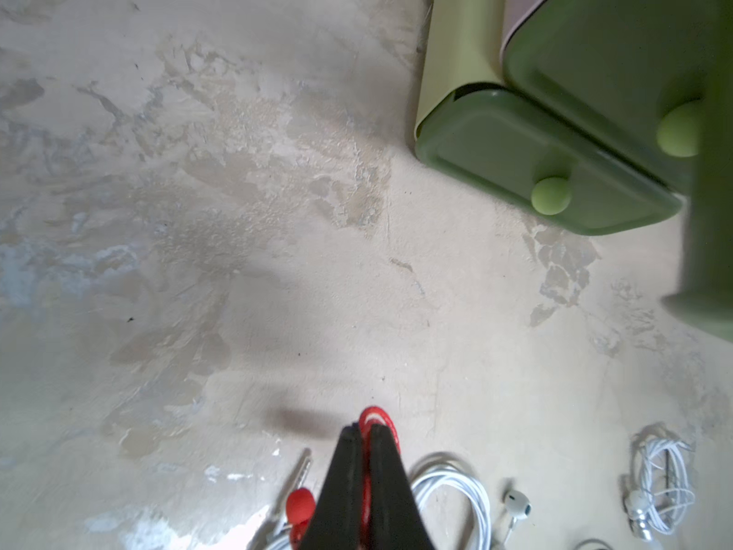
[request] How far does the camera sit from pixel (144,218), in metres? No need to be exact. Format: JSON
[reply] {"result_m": 0.15}
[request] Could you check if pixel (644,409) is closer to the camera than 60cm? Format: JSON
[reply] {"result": true}
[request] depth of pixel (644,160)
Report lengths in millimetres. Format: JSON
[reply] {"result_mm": 175}
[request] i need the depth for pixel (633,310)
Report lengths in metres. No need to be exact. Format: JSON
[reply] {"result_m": 0.30}
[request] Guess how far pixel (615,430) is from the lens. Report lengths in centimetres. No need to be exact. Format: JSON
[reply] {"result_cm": 27}
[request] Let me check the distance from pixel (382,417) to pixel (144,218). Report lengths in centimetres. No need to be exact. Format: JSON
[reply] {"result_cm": 16}
